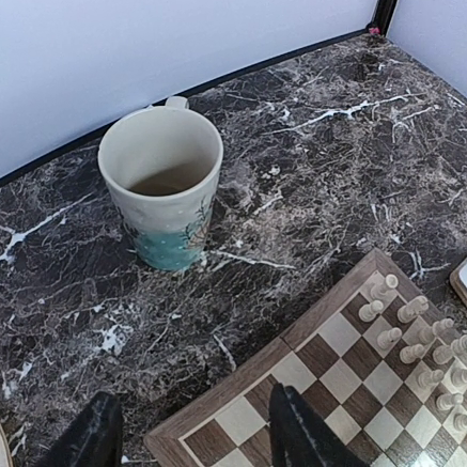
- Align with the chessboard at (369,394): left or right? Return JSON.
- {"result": "right"}
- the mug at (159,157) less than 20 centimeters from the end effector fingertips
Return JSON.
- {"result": false}
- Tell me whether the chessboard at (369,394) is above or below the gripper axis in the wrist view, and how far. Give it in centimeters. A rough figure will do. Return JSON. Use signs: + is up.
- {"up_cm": -16}
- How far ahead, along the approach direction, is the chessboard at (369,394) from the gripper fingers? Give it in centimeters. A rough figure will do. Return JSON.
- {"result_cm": 11}
